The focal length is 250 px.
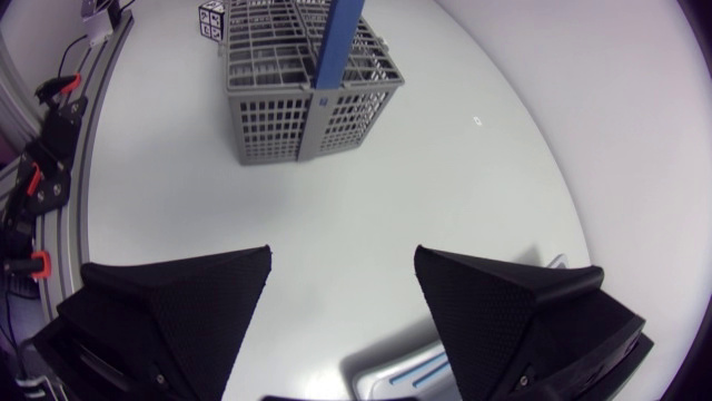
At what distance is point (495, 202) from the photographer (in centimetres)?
34.4

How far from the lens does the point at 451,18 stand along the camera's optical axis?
62.2 centimetres

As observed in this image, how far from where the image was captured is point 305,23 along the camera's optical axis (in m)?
0.206

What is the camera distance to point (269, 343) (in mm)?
197

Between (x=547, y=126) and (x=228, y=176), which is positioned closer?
(x=228, y=176)

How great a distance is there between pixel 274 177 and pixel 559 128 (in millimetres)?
657

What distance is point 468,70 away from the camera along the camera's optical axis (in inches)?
19.19

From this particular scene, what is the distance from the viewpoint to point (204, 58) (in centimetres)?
30.5

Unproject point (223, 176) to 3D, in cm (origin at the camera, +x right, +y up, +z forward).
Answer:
(-13.1, 1.2, 24.8)

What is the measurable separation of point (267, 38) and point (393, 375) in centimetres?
34.8

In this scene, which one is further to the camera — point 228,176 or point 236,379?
point 228,176

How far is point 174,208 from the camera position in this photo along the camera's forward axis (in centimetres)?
21.9

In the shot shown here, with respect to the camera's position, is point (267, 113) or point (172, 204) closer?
point (267, 113)

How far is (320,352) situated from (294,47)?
27.8 cm

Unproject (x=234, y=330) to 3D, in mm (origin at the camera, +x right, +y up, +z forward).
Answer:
(-39, -50, 72)

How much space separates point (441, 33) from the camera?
1.746 feet

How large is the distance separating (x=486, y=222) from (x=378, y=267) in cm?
18.4

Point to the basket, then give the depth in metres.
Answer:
(300, 82), 0.173 metres
